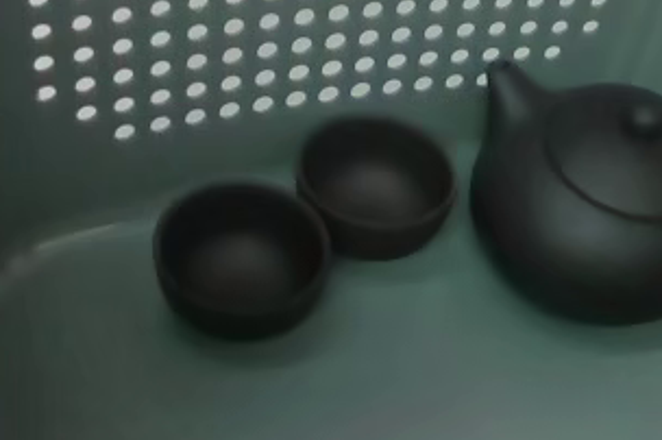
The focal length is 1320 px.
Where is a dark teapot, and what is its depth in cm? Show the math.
Location: (602, 190)
Edges: (617, 324), (660, 97)
Size in pixels = √((660 − 617)² + (324 − 97)²) = 231 px
Physical size ≈ 6.8 cm
Depth = focal length × physical size ÷ size in pixels = 1320 × 6.8 ÷ 231 = 38.9 cm
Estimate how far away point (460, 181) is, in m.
0.415
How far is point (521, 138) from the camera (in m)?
0.380
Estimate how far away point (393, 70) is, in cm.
39.0
